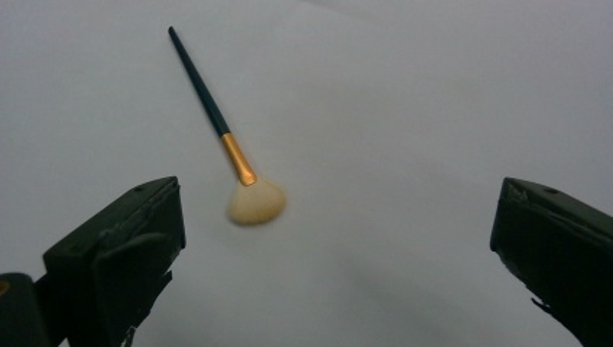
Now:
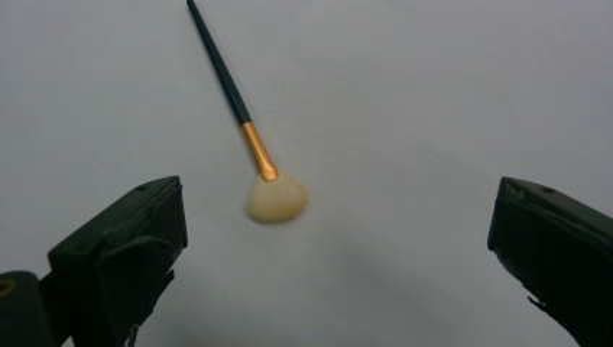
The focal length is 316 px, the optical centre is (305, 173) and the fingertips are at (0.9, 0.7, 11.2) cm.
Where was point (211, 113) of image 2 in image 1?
[192, 127]
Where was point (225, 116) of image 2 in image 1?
[204, 129]
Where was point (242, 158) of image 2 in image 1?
[221, 166]
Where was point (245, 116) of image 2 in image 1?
[223, 128]
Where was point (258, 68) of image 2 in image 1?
[235, 85]
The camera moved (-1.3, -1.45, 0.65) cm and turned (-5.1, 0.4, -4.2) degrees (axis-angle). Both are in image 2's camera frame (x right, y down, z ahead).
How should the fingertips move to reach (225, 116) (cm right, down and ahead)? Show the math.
Same point in image 1: (204, 129)
Lens distortion: small
With the camera's turn undone = (204, 129) rotated by (5.1, -0.4, 4.2) degrees = (204, 92)
Parallax in y = 92 - 116 = -24 px
Pixels from centre = 92 - 173 = -81 px
Depth = (focal length * move down - pixels from centre * move ahead) / parallax = (316 * (-1.45) - (-81) * 0.65) / (-24) = (-458.2 - (-52.65)) / (-24) = -405.55 / (-24) = 16.9 cm
Right of the camera = (x - centre x) * depth / focal length = (225 - 305) * 16.9 / 316 = -4.3 cm
Down from the camera = (y - centre y) * depth / focal length = (116 - 173) * 16.9 / 316 = -3.0 cm
Offset = (right, down, depth) - fingertips = (-4.3, -3.0, 16.9) - (0.9, 0.7, 11.2) = (-5.2, -3.7, 5.7) cm
Is that point where the fingertips would close? no
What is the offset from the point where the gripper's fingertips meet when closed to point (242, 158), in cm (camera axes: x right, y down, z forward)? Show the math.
Same point in image 1: (221, 166)
Lens distortion: small
With the camera's turn undone = (221, 166) rotated by (5.1, -0.4, 4.2) degrees = (220, 131)
Parallax in y = 131 - 158 = -27 px
Pixels from centre = 131 - 173 = -42 px
Depth = (focal length * move down - pixels from centre * move ahead) / parallax = (316 * (-1.45) - (-42) * 0.65) / (-27) = (-458.2 - (-27.3)) / (-27) = -430.9 / (-27) = 16.0 cm
Right of the camera = (x - centre x) * depth / focal length = (242 - 305) * 16.0 / 316 = -3.2 cm
Down from the camera = (y - centre y) * depth / focal length = (158 - 173) * 16.0 / 316 = -0.8 cm
Offset = (right, down, depth) - fingertips = (-3.2, -0.8, 16.0) - (0.9, 0.7, 11.2) = (-4.1, -1.5, 4.8) cm
Is that point where the fingertips would close? no
